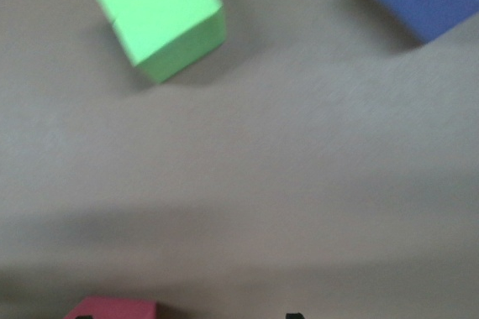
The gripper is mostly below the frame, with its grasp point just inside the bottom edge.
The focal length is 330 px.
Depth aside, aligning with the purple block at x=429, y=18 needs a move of 15.2 centimeters to the right and 17.1 centimeters up.
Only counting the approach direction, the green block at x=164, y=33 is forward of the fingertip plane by 4.1 centimeters.
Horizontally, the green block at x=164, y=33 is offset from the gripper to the left.
